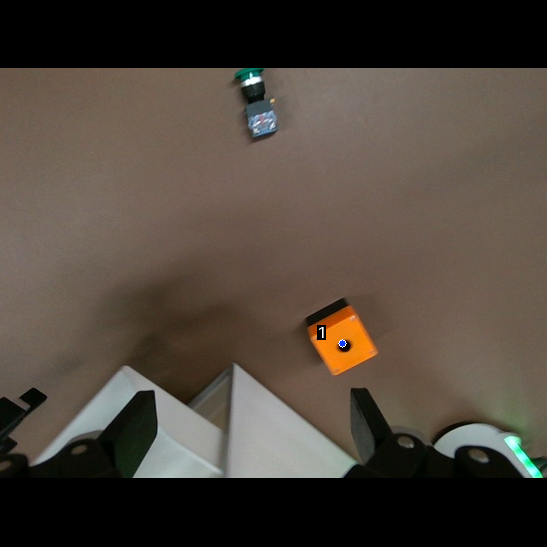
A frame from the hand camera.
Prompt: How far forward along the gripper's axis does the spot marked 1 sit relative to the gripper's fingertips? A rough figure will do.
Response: 32 centimeters along the approach axis.

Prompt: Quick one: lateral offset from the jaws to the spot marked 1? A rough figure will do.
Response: Close to 11 centimeters to the right.

